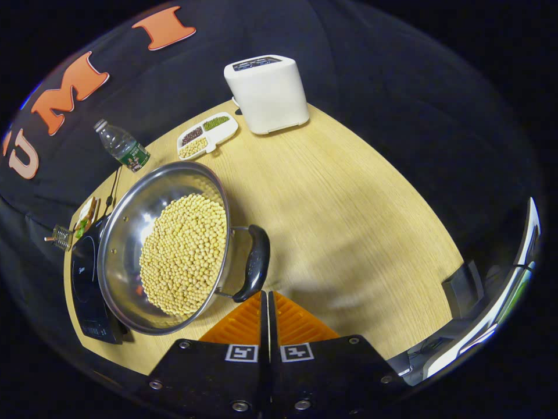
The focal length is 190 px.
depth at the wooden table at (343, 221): 22 centimeters.
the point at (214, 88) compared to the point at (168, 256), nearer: The point at (168, 256).
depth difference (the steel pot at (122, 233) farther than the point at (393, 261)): 7 centimeters.
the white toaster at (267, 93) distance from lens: 25 centimeters.
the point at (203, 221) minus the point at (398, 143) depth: -37 centimeters.
